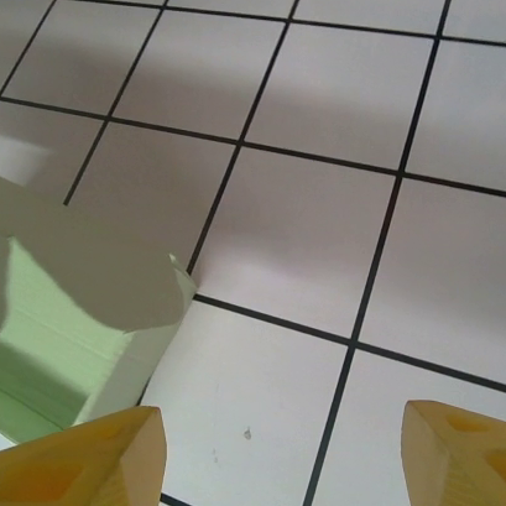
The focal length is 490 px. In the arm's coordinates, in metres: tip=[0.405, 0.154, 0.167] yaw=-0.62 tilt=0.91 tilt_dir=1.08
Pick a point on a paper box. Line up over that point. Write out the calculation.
Paper box: at (38, 312)
Where the gripper would land: (337, 454)
Offset right in the image: about -0.171 m
Offset up in the image: about 0.082 m
Image right, in the arm's axes = (cos(yaw), sin(yaw)) = (cos(-0.62), sin(-0.62)) = (0.814, -0.581)
Image up, in the arm's axes = (-sin(yaw), cos(yaw)) = (0.581, 0.814)
Move = offset right * image right + offset up * image up = -0.171 * (0.814, -0.581) + 0.082 * (0.581, 0.814) = (-0.092, 0.166) m
New position = tip + move = (0.405, 0.154) + (-0.092, 0.166) = (0.313, 0.320) m
Distance to move = sqrt((-0.092)^2 + 0.166^2) = 0.190 m
Lined up to begin with (within 0.02 m)? 0.190 >= 0.02, so no
